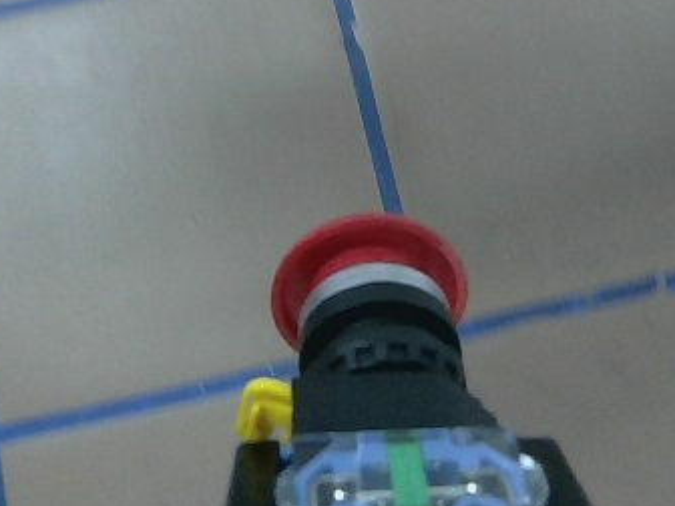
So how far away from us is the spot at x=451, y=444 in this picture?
14.1cm
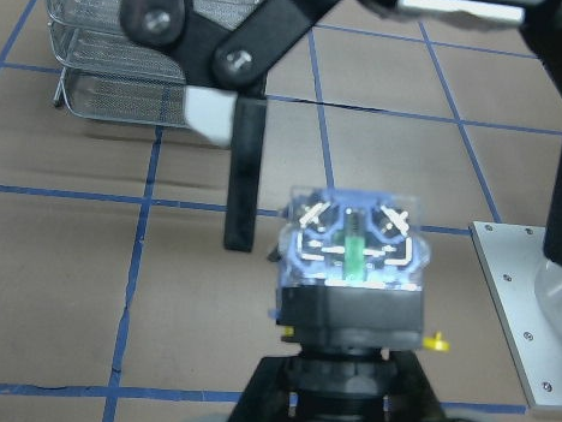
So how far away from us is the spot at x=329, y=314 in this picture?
12.9cm
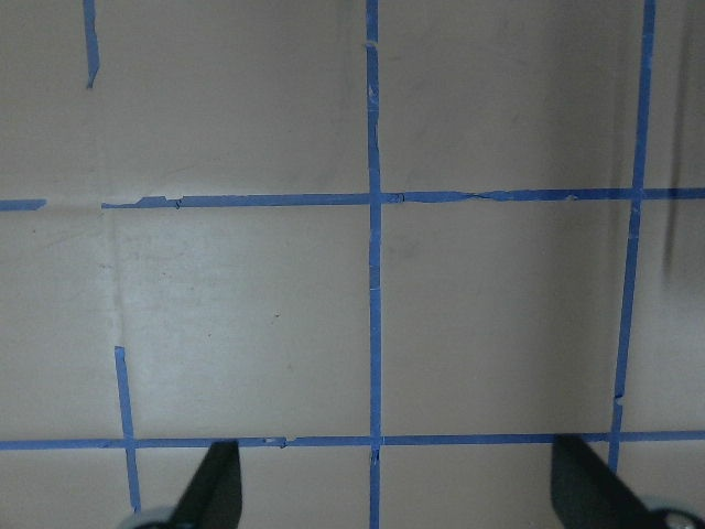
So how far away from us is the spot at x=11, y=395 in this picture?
50.5cm
